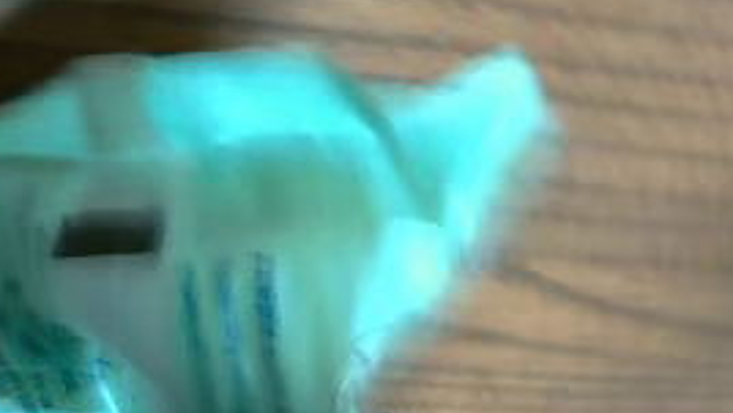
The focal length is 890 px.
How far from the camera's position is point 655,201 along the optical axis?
17.3cm

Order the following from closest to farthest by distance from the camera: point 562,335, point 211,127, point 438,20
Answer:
point 211,127, point 438,20, point 562,335

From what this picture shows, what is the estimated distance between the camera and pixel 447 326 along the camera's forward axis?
0.528ft

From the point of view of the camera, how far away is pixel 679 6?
151 millimetres

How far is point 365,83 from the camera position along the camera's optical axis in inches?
4.98

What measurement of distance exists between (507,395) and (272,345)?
0.355 feet

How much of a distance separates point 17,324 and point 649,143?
4.50 inches

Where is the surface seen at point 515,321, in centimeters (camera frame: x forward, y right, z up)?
(17.0, 2.6, -2.1)

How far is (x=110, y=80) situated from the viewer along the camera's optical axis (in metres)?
0.106

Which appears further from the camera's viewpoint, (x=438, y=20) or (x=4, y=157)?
(x=438, y=20)

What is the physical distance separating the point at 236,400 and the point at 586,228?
0.338 ft

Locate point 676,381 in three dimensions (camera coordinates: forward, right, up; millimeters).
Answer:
(206, 65, -37)

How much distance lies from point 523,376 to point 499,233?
0.120ft

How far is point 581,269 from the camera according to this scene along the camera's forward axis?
0.171 meters

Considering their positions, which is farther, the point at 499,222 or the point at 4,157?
the point at 499,222

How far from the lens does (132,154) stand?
9.6 centimetres

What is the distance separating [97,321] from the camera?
0.082 m

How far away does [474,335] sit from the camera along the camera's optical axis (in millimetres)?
166

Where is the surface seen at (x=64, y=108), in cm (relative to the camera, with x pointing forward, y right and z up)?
(10.2, -3.6, 1.2)

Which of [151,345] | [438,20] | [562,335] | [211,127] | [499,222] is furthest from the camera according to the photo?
[562,335]

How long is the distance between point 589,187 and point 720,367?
7.5 cm

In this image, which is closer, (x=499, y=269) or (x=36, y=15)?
(x=36, y=15)

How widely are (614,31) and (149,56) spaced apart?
0.077 meters
